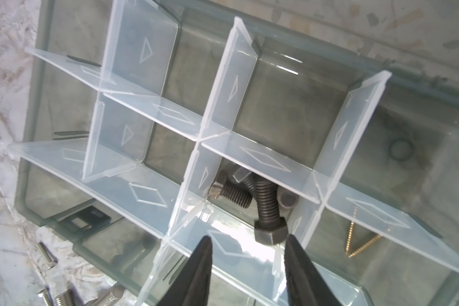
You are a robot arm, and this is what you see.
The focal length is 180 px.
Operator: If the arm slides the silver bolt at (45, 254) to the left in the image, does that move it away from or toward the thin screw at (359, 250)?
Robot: away from
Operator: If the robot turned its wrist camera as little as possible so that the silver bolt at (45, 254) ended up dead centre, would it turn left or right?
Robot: left
